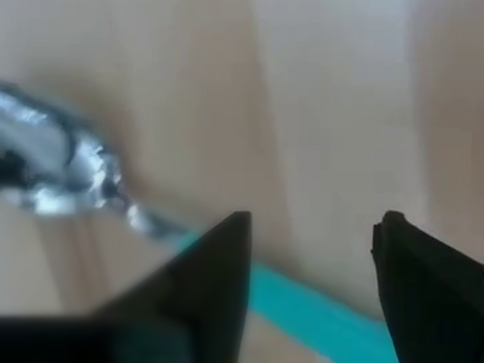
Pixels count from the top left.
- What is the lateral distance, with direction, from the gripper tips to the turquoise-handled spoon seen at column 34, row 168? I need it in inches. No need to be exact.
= left: 3
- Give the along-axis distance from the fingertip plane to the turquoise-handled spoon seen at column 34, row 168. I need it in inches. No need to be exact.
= 1
